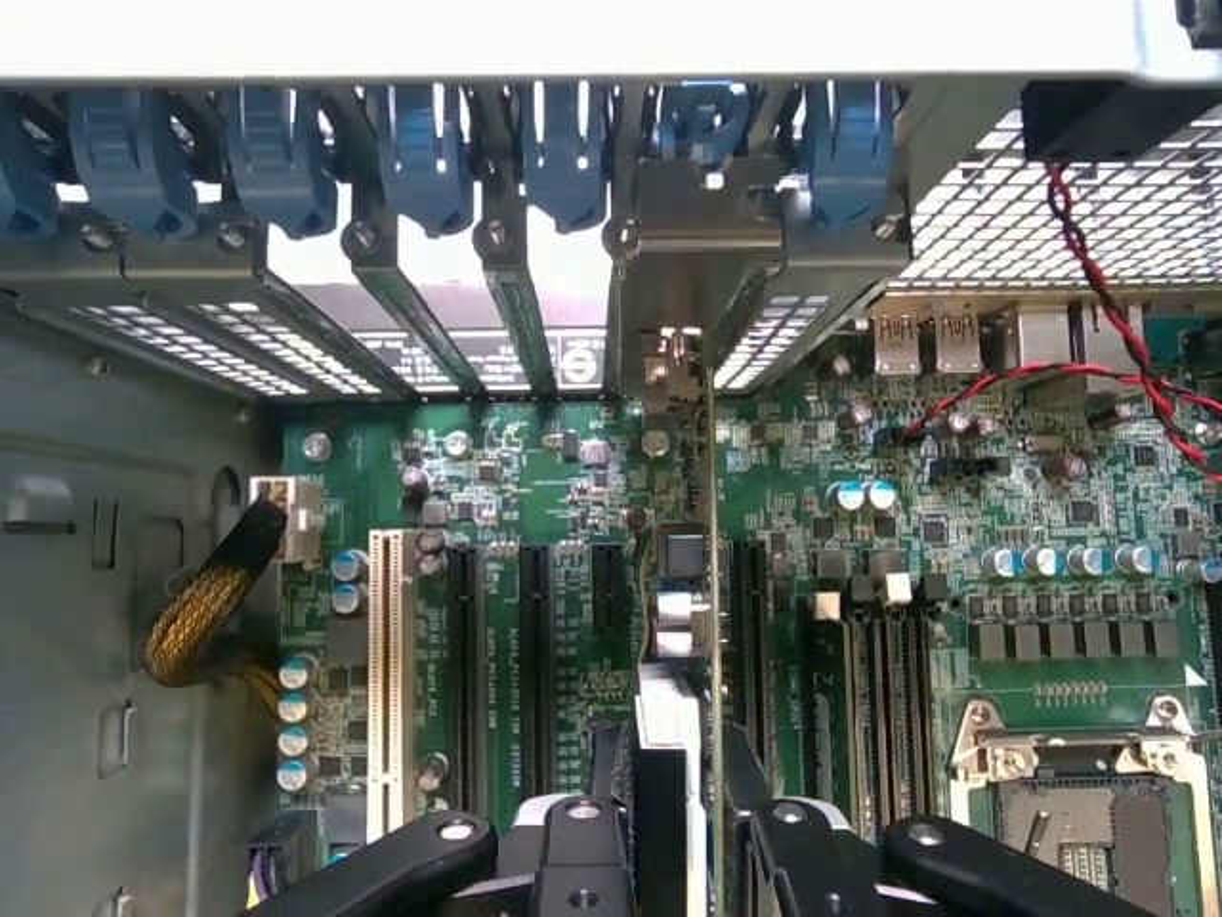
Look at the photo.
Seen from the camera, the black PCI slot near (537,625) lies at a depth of 21.8 cm.
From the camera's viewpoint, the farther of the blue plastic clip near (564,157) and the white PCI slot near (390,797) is the white PCI slot.
